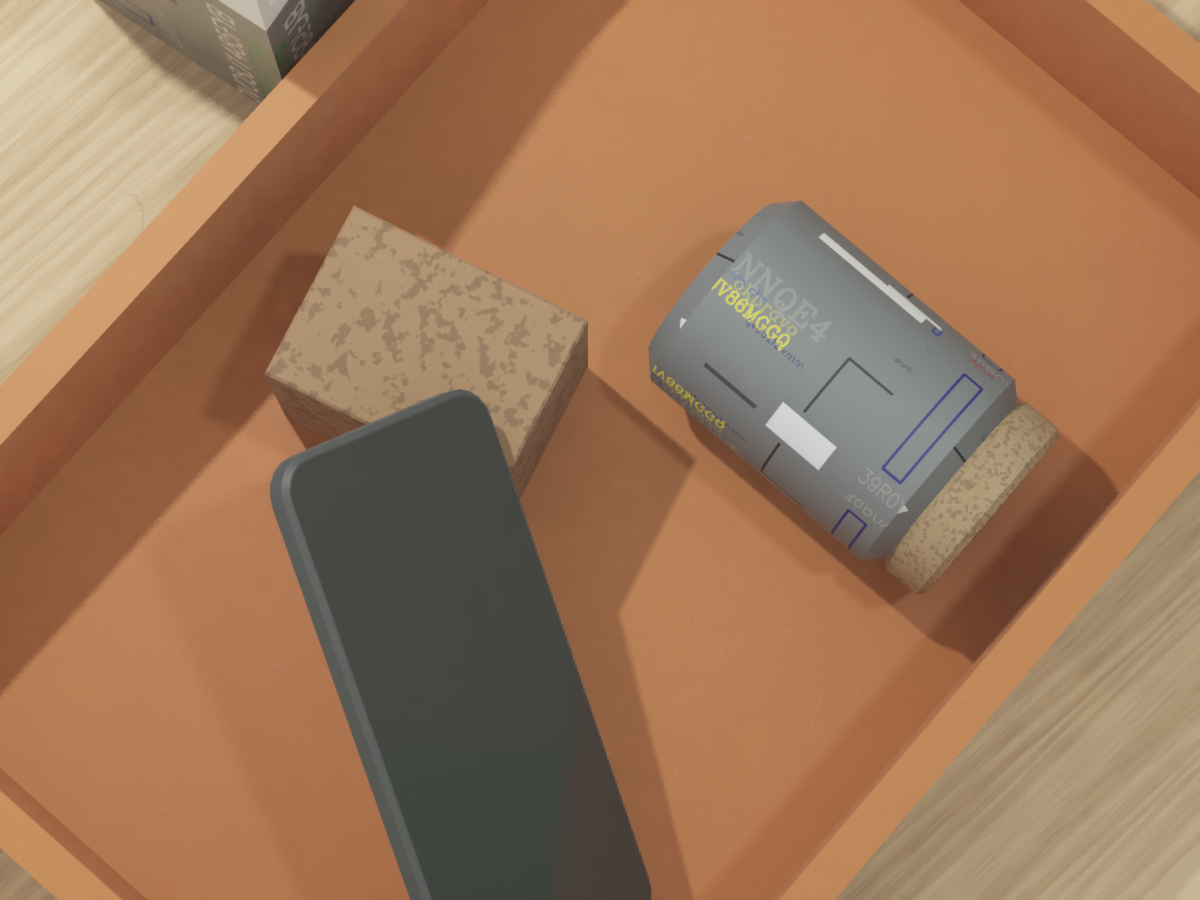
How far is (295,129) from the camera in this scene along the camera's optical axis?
35.13 inches

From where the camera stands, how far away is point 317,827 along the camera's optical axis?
0.926 meters

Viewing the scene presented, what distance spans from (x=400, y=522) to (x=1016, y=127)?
242 mm

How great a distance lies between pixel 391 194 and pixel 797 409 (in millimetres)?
152

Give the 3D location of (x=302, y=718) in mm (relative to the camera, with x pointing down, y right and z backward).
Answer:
(78, -86, -932)

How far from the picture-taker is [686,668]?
93.5 centimetres

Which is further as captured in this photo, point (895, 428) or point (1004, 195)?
point (1004, 195)

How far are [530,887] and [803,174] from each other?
0.237 metres

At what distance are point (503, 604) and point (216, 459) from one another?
0.409 feet

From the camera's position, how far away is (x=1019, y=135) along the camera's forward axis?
0.963 metres

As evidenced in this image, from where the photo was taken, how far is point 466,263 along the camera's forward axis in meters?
0.888

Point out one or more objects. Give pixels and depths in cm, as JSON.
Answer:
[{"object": "box", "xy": [425, 342], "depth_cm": 88.4}]

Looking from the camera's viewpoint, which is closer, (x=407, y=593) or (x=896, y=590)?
(x=407, y=593)

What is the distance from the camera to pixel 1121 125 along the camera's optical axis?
0.957 m

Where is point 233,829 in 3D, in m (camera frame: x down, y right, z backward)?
(0.109, -0.105, -0.926)

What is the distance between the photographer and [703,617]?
0.937 metres

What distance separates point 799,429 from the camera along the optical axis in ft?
2.910

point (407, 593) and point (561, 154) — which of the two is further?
point (561, 154)
